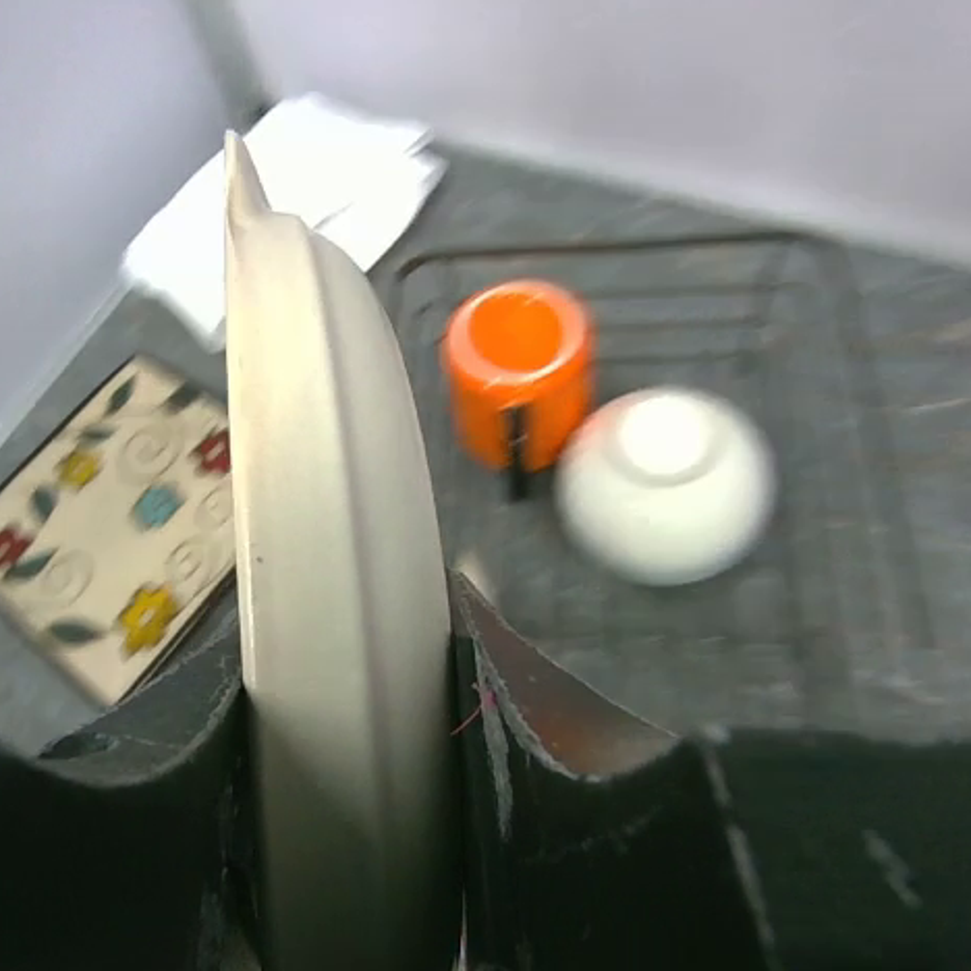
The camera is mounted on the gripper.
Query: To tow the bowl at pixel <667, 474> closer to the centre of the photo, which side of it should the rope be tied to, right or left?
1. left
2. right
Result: 1
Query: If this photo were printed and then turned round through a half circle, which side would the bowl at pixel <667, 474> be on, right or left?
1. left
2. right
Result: 1
